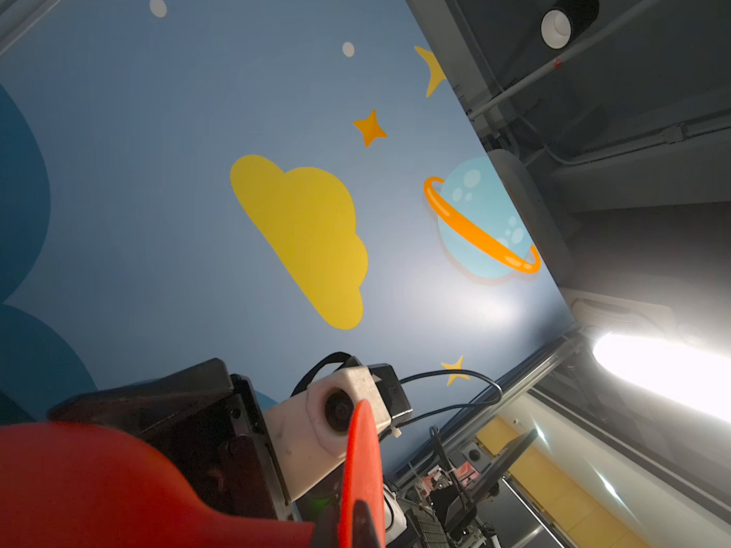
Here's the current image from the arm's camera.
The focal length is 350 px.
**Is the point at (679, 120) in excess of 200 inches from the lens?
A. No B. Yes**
A. No

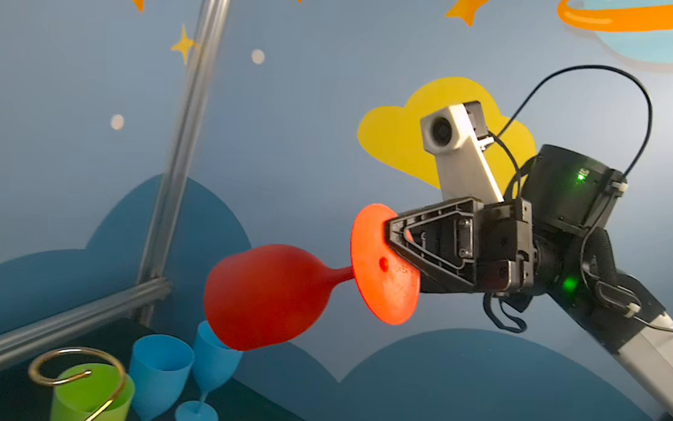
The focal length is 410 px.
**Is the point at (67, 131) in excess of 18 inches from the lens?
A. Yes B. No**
A. Yes

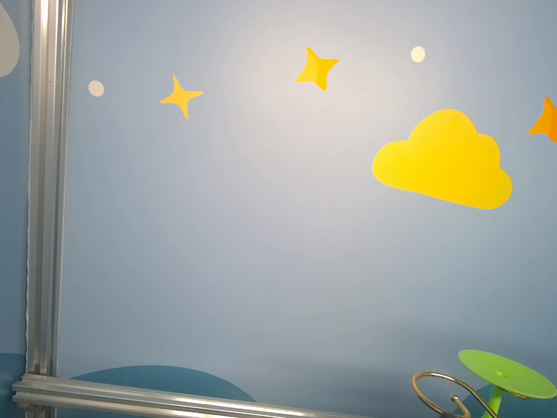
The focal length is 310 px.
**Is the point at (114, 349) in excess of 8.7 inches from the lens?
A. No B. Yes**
B. Yes

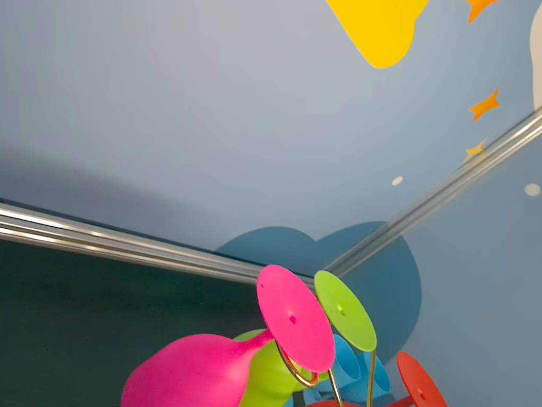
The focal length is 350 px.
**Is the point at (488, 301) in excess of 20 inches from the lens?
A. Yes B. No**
A. Yes

